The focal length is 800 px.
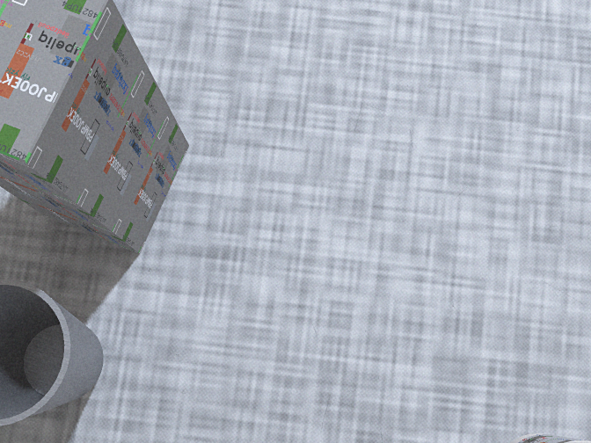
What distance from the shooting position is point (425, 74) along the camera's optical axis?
525 millimetres

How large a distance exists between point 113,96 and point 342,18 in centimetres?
21.7

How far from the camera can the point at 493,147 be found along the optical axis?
1.683ft

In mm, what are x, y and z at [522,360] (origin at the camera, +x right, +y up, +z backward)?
(139, -85, -483)

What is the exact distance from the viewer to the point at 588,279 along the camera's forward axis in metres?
0.492

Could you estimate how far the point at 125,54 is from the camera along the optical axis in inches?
14.38

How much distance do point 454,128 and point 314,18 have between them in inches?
4.72

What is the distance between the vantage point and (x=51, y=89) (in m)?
0.319

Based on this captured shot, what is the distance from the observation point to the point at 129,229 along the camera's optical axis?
467 millimetres

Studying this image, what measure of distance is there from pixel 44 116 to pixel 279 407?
9.52 inches

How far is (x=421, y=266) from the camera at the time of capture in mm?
497

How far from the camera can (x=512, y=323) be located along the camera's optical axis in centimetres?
48.8

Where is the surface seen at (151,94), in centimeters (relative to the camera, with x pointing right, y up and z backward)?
(-7.4, 6.6, -41.7)

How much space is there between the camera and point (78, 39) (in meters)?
0.323

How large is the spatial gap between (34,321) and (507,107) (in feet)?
1.061

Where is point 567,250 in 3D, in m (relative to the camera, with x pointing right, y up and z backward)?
(0.172, -0.018, -0.497)

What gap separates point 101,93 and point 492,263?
0.870 ft
